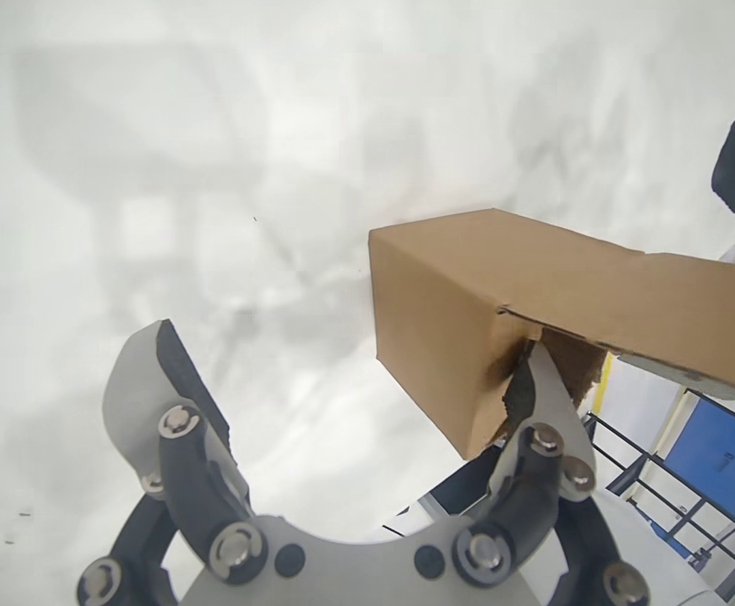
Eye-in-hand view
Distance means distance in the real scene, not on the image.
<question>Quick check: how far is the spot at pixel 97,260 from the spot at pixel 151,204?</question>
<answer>28 millimetres</answer>
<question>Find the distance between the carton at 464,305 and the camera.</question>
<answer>113 millimetres</answer>
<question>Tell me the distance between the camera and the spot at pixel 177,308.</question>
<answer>133 millimetres</answer>
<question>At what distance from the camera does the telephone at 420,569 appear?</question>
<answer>telephone not visible</answer>
